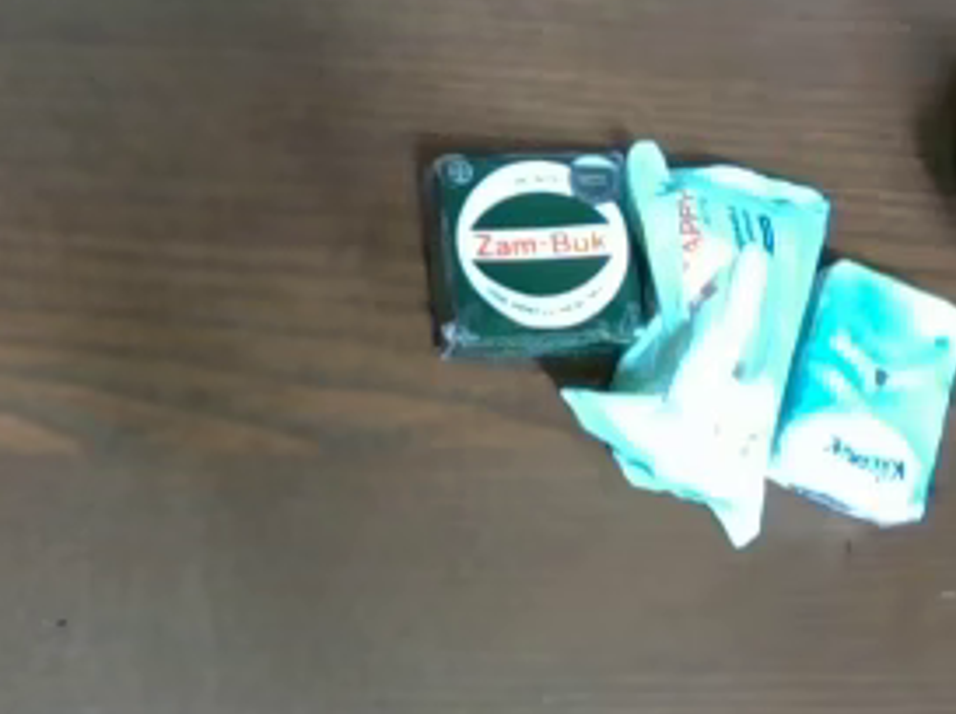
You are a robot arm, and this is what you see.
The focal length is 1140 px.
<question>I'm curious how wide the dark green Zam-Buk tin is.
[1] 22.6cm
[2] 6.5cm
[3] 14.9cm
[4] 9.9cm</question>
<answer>[2] 6.5cm</answer>
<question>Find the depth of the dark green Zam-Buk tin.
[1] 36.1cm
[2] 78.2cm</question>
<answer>[1] 36.1cm</answer>
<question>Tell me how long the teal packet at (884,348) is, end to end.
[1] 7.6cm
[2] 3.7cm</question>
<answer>[1] 7.6cm</answer>
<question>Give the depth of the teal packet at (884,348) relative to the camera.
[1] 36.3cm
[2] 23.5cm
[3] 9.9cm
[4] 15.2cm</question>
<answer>[1] 36.3cm</answer>
